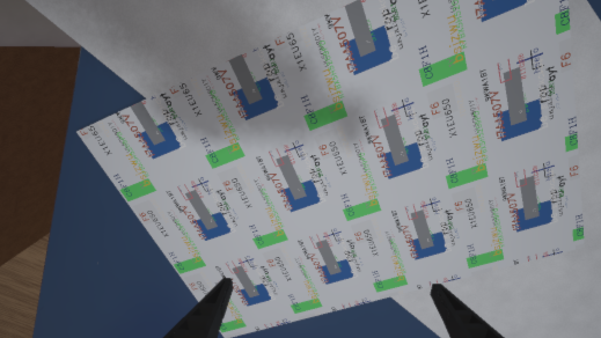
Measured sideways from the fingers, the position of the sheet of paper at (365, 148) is 0.027 m right.
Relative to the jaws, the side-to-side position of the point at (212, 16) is 0.065 m left.
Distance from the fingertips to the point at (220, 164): 0.119 m.
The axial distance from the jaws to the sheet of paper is 0.092 m.
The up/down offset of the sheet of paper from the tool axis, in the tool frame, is 0.028 m up.
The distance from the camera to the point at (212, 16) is 0.165 m.
